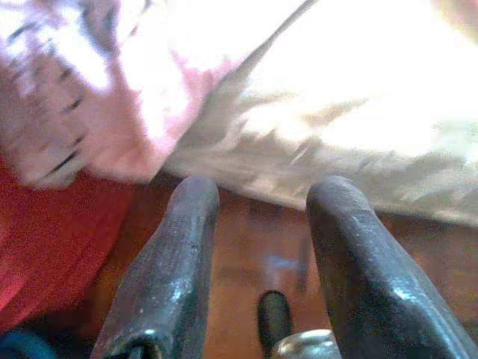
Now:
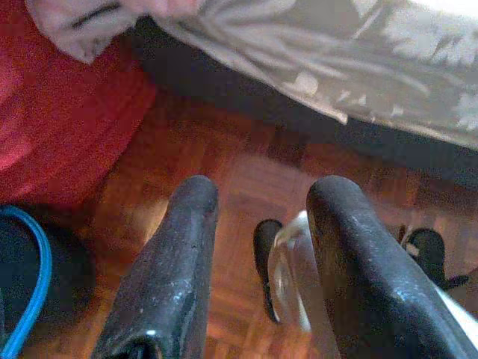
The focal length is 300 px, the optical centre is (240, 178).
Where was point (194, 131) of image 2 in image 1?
hidden
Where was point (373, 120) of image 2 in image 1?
hidden
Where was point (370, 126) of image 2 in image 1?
hidden
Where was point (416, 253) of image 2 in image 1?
hidden
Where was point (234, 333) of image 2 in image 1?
out of view
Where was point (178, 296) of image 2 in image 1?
on the gripper
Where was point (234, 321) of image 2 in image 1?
out of view
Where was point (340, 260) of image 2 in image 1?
on the gripper
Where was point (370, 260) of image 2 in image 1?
on the gripper
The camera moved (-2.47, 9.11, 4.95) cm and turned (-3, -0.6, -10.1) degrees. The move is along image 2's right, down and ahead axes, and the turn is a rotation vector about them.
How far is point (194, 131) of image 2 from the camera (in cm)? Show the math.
Same point in image 1: hidden, so can't triangulate
Depth by eye ≈ 62.6 cm
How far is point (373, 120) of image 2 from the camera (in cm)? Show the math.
Same point in image 1: hidden, so can't triangulate
Depth by eye ≈ 39.6 cm
